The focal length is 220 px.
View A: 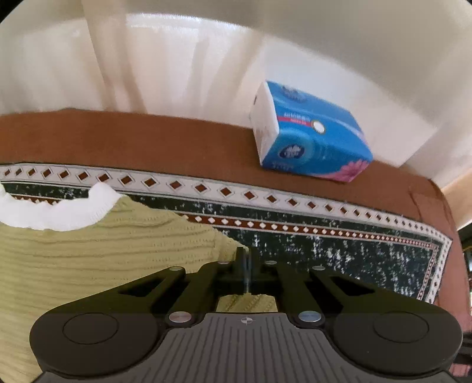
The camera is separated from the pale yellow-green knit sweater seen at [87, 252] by 133 millimeters.
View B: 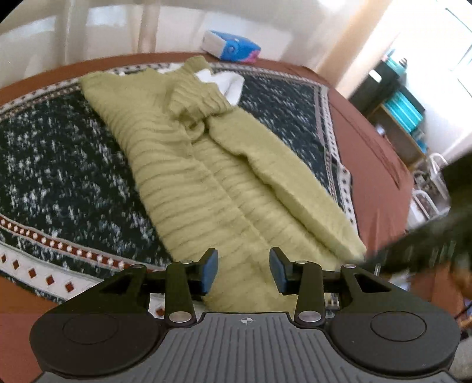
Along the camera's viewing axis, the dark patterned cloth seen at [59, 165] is 175 millimeters out.
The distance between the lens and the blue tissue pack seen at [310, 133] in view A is 203 millimeters.
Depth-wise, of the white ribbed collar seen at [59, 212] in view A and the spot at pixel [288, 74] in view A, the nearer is the white ribbed collar seen at [59, 212] in view A.
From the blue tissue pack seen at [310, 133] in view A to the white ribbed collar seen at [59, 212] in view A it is 241 millimeters.
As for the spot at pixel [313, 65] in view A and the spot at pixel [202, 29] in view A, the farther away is the spot at pixel [313, 65] in view A.
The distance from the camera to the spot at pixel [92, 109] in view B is 230 millimeters.
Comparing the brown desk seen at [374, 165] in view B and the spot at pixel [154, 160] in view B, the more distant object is the brown desk seen at [374, 165] in view B.
